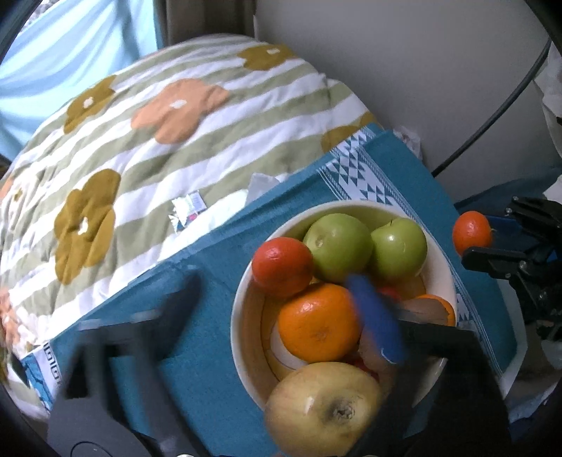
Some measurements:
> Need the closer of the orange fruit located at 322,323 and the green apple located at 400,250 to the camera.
the orange fruit
